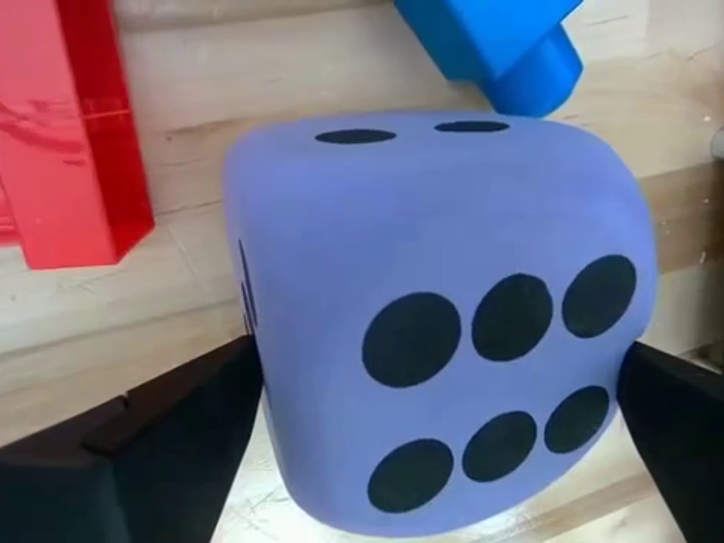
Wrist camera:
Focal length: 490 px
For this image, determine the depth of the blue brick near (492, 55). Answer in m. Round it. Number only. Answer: 0.12
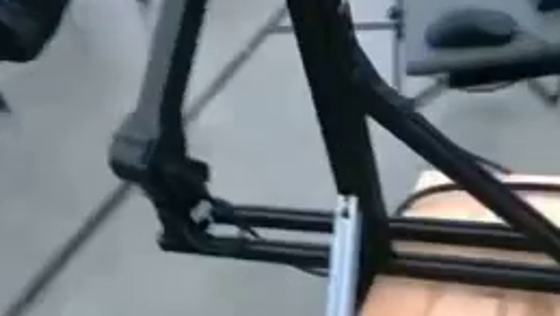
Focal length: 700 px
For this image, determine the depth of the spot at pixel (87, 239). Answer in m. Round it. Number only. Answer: 2.52
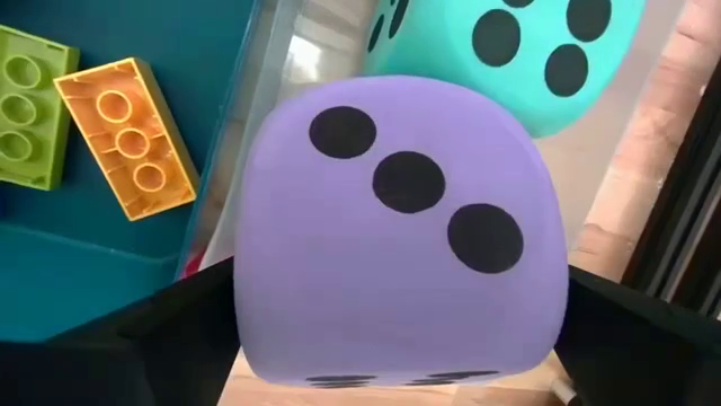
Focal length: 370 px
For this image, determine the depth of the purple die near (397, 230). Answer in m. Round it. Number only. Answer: 0.08
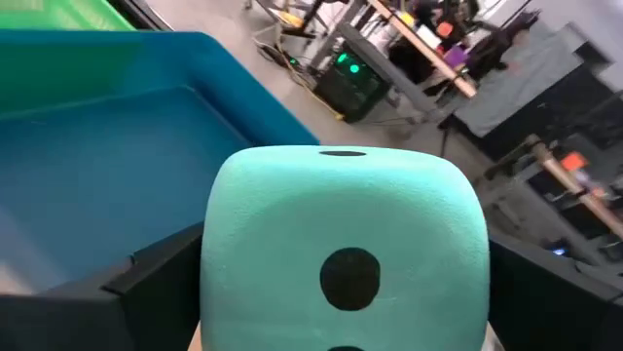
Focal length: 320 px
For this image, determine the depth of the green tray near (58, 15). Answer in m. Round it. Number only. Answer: 0.30
